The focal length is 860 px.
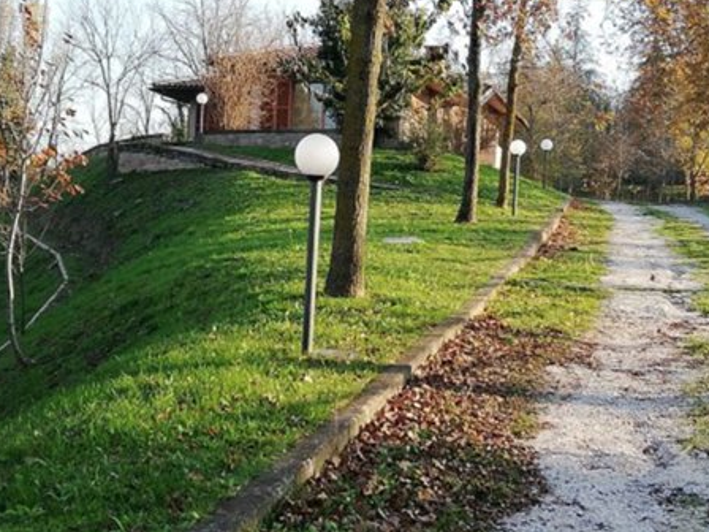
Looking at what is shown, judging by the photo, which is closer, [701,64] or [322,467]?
[322,467]

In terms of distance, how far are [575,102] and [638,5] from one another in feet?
61.3

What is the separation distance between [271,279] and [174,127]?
110 feet

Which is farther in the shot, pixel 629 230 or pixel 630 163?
pixel 630 163

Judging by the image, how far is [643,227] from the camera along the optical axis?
19.2m

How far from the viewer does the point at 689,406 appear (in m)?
6.02

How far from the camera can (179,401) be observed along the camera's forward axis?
17.4ft

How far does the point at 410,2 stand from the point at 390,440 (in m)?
22.9

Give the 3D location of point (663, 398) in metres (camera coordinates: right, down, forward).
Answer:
(2.25, 0.96, 6.24)

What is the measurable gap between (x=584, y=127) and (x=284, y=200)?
38.2 metres

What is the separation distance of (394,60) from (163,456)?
23.0m

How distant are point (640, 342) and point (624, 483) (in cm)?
364

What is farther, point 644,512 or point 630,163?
point 630,163

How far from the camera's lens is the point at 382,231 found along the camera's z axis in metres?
14.1

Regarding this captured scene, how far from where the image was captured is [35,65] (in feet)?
44.4

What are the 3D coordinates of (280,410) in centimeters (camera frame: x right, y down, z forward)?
(-43, 85, 509)

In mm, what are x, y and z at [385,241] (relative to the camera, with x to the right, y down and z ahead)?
(459, -365, 12817)

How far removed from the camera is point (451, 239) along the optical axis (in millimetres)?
13629

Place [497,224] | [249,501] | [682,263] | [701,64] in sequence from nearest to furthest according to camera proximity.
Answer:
[249,501] → [682,263] → [497,224] → [701,64]

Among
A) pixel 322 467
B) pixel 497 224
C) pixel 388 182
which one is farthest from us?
pixel 388 182

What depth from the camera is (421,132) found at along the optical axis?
86.7ft

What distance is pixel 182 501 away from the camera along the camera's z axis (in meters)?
3.88

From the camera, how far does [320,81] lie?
2832 cm
